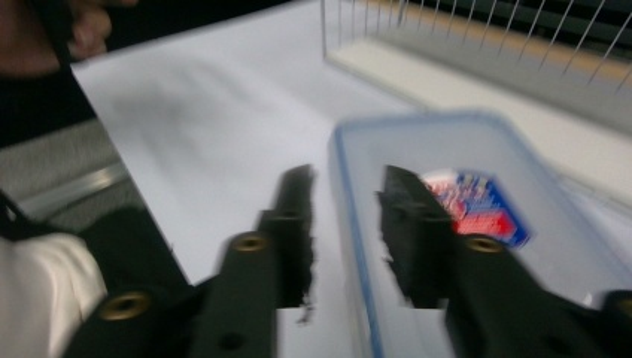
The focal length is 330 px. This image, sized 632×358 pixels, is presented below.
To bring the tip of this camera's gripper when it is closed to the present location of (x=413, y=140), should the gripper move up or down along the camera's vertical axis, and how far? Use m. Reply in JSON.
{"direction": "up", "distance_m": 0.043}

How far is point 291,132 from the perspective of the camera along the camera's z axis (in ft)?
1.095

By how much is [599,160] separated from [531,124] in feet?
0.200

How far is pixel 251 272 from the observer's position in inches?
2.48

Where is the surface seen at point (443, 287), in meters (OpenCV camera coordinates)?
(0.029, 0.025, 0.074)

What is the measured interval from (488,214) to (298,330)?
0.410 ft

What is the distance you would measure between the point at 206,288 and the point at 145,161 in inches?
11.04

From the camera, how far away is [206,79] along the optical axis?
1.387ft

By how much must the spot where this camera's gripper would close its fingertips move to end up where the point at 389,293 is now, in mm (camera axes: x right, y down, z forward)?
(39, 67, 95)

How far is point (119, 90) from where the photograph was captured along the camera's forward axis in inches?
16.17

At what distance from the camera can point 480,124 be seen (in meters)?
0.321

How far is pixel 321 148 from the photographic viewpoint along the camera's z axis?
0.314m

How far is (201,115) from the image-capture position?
14.24 inches

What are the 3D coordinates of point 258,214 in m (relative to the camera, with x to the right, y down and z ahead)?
(-0.045, 0.028, 0.258)

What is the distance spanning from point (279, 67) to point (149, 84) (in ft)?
0.557

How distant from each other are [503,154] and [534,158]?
0.083ft

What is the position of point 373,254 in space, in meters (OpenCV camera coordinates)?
(0.041, 0.053, 0.228)

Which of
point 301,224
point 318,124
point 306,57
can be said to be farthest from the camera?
point 306,57

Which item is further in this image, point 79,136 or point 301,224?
point 79,136

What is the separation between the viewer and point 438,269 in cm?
7.5

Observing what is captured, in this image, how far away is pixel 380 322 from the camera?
194 millimetres

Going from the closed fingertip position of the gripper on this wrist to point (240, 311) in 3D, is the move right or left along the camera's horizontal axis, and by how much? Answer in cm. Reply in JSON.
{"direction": "left", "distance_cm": 2.1}

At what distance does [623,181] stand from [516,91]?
0.454ft

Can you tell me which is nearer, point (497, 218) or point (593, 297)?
point (497, 218)

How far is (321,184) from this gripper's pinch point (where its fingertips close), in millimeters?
167

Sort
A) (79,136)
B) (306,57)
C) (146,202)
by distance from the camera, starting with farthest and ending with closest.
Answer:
1. (79,136)
2. (306,57)
3. (146,202)

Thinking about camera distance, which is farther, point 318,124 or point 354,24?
point 354,24
